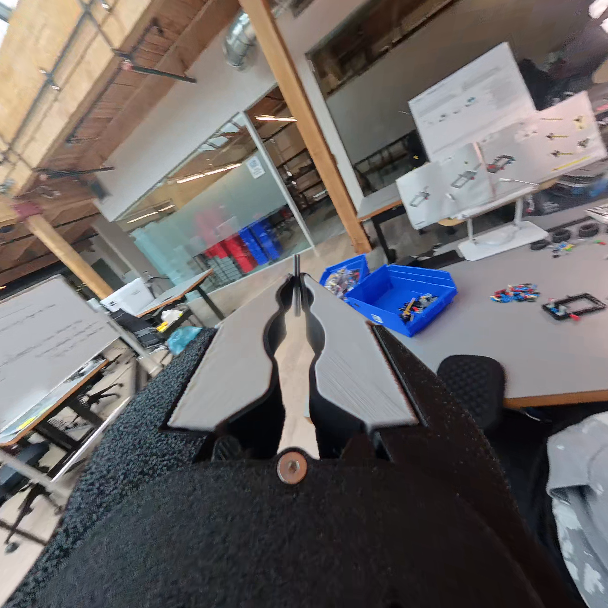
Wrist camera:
**How far back from the lens is the spot at pixel (x=47, y=101) in metres? Just the number.**
3.14

**What distance separates the spot at pixel (x=376, y=32) from the camera in metres? Just the number.**
3.31

**Depth to the spot at pixel (x=267, y=414), please. Report lengths in metres. Just the number.**
0.07

**Need to know if the spot at pixel (x=69, y=403) is further from the camera than the spot at pixel (x=170, y=75).**
no

**distance from camera to the spot at pixel (x=15, y=101) in metres? Just the number.**
3.25

**What's the distance between the spot at pixel (x=69, y=403) and the spot at pixel (x=47, y=101) in metres? Just the number.**
3.69

**What's the range from the camera to the spot at pixel (x=89, y=52) in metres? Just the number.**
2.75

